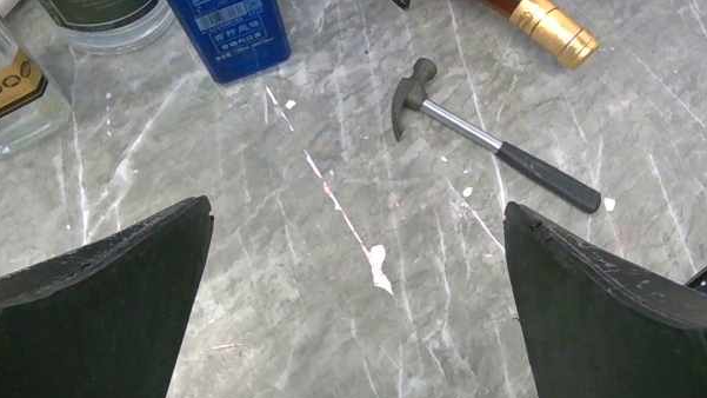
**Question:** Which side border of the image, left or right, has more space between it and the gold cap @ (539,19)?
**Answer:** left

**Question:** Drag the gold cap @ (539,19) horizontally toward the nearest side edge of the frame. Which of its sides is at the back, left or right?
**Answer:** left

